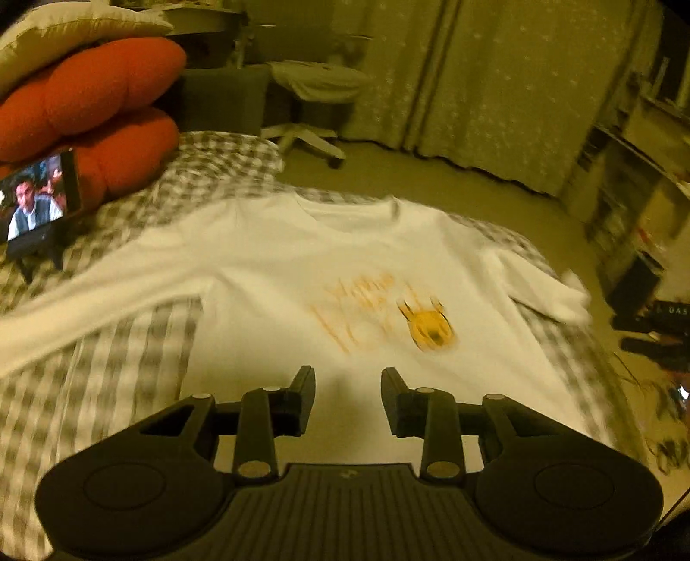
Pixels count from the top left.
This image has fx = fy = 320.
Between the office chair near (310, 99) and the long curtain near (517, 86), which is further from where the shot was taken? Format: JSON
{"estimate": "long curtain"}

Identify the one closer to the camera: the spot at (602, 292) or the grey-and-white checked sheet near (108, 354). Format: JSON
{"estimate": "grey-and-white checked sheet near (108, 354)"}

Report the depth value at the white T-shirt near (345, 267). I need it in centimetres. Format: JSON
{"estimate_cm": 33.8}

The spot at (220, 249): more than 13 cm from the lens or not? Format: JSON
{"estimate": true}

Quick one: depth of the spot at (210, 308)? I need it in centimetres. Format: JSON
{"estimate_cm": 25.7}

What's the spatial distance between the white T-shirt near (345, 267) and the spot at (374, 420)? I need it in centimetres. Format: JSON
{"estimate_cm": 16.7}

